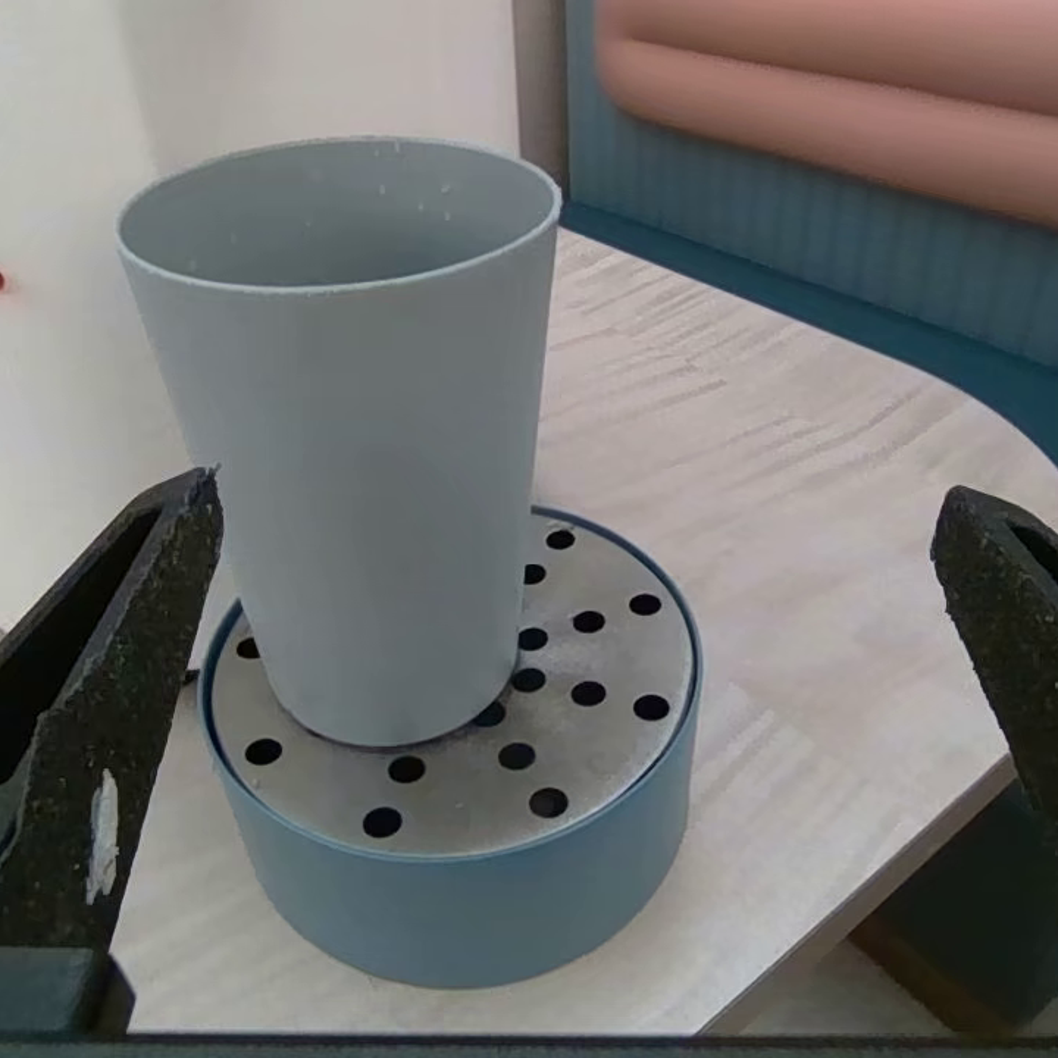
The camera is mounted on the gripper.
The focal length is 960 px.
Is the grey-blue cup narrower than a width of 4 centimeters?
nope
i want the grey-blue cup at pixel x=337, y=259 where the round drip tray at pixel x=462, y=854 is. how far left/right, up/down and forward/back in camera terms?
2.6 centimeters right, 12.1 centimeters down and 1.1 centimeters back
